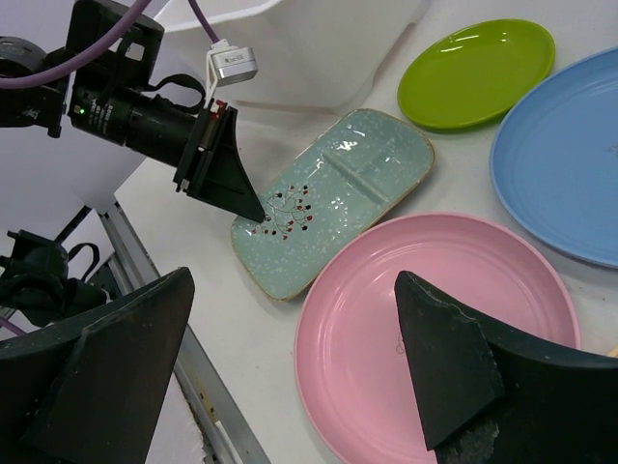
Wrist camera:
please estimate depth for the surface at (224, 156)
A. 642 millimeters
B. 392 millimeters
B.
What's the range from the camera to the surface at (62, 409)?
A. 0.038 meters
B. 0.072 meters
B.
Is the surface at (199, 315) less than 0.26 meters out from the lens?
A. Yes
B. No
B.
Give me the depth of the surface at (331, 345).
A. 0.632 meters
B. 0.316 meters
B.
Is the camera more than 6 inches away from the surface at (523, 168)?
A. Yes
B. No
A.
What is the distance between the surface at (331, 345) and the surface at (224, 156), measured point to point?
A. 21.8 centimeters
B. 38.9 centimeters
A.
